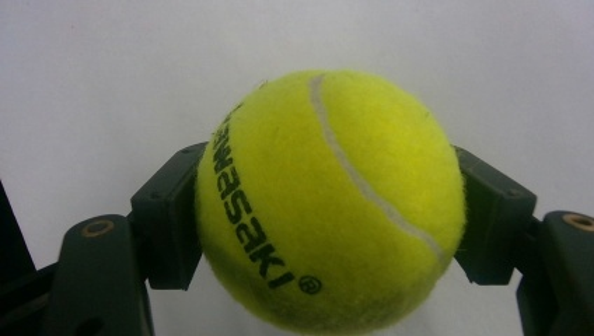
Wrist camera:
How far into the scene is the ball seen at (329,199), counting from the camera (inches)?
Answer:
approximately 2.4in
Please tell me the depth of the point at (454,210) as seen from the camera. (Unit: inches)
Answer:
approximately 2.8in
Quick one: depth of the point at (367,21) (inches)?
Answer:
approximately 6.1in
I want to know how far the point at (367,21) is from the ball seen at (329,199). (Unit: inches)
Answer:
approximately 5.0in
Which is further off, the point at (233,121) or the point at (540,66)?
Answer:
the point at (540,66)
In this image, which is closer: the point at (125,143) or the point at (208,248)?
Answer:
the point at (208,248)
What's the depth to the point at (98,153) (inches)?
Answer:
approximately 6.2in
